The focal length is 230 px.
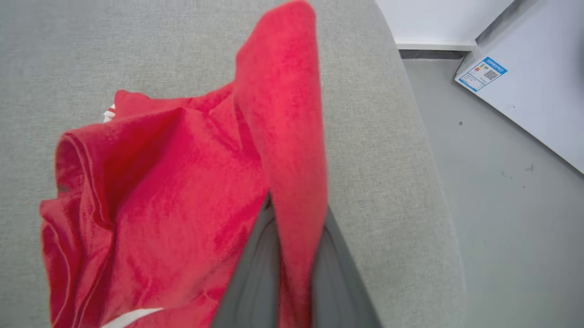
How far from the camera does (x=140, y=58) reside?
8.65 inches

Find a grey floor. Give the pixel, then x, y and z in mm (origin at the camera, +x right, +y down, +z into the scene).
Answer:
(502, 205), at (657, 142, 665)

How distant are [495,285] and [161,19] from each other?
2.864ft

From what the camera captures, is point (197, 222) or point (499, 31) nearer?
point (197, 222)

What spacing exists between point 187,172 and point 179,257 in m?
0.061

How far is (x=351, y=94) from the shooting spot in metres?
0.245

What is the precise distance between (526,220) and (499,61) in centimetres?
48.5

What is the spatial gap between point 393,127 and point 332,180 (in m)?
0.094

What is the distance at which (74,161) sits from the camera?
0.514 feet

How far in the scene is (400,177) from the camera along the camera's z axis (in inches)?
8.59

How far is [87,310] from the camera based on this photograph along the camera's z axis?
0.451 feet

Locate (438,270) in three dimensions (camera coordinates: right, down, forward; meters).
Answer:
(0.131, 0.098, 0.192)

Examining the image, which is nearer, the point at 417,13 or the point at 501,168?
the point at 417,13

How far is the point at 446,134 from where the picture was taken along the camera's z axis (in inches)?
29.45

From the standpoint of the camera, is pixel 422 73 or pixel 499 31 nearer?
pixel 499 31

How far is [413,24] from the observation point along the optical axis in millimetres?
624

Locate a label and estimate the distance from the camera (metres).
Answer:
[483, 75], 0.676 metres

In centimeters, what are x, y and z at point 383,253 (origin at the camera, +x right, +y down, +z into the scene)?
(8.1, 8.1, 19.2)

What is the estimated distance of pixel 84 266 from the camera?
0.479 feet

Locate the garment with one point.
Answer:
(292, 137)
